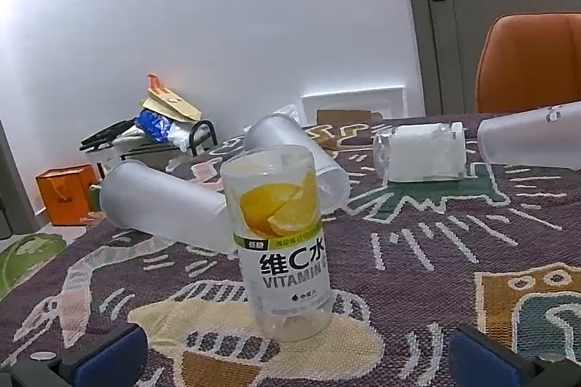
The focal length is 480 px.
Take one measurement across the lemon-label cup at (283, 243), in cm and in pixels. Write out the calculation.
True size ≈ 5.6 cm
Edges: (237, 252), (323, 236)
Size in pixels = √((323 − 237)² + (252 − 236)²) = 87 px
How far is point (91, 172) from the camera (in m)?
2.449
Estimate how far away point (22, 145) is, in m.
2.578
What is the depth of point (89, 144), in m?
2.187
